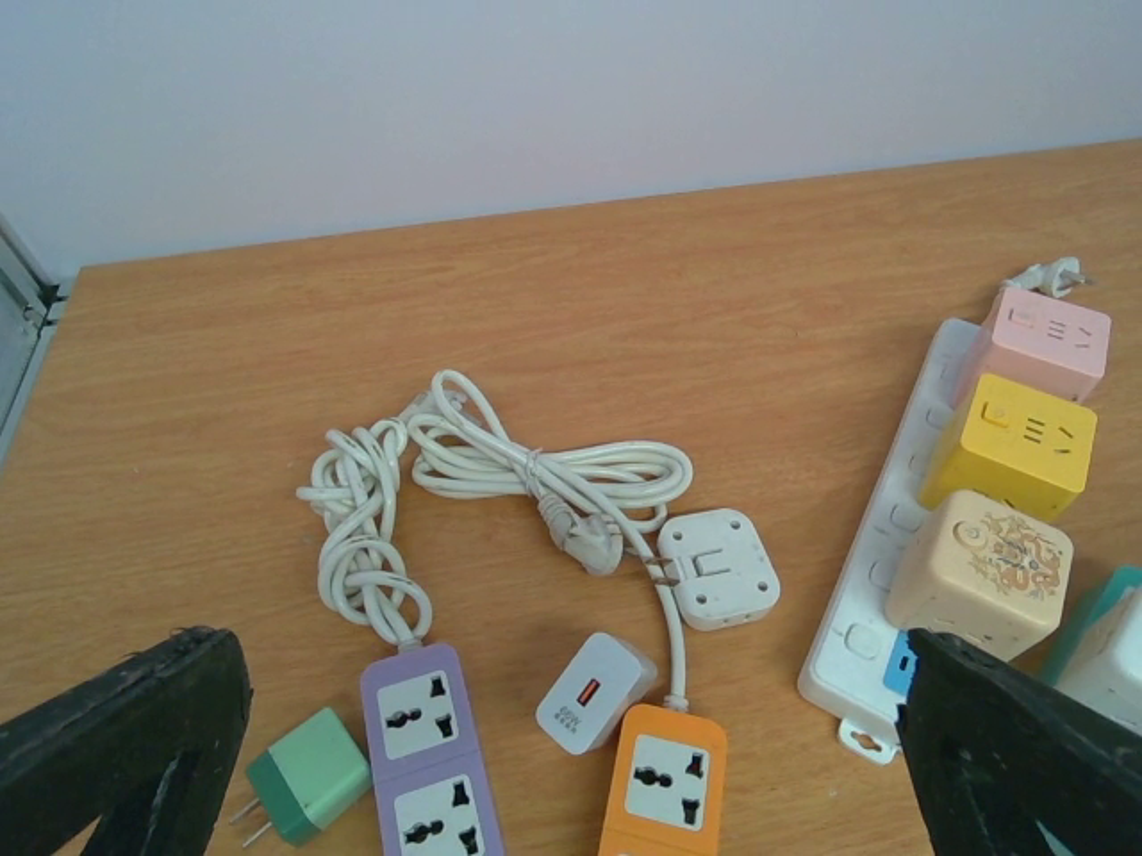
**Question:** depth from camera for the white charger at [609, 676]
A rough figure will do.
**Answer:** 31 cm.

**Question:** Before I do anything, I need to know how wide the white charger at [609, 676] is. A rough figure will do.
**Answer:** 3 cm

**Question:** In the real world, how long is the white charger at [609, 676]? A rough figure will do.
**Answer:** 5 cm end to end.

